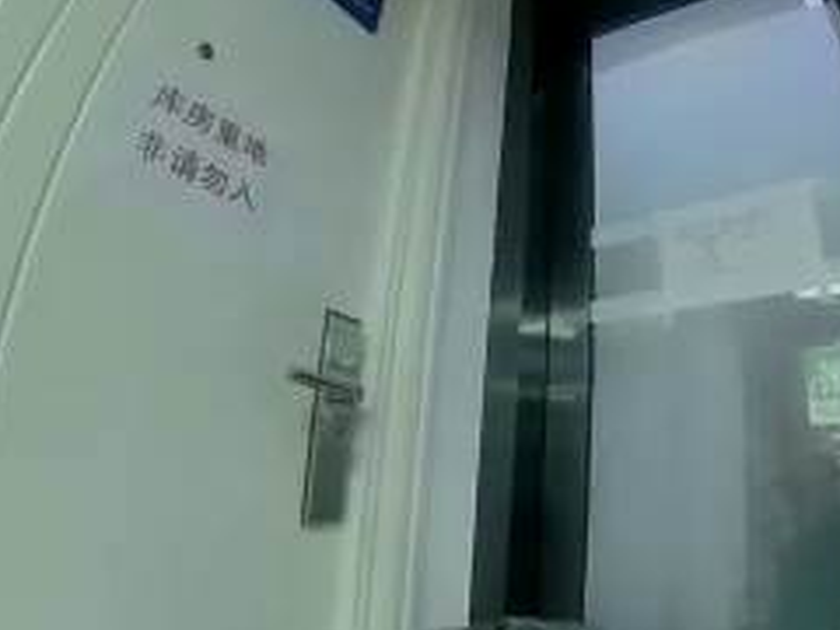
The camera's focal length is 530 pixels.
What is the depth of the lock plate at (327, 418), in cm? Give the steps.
True size ≈ 34.2 cm
Edges: (327, 309), (327, 526)
Size in the image = 526 − 309 = 217 px
Distance from the camera = focal length × true size / size in the image = 530 × 34.2 / 217 = 83.5 cm
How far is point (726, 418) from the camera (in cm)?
94.0
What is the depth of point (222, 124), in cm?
68.8
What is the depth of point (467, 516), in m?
1.01
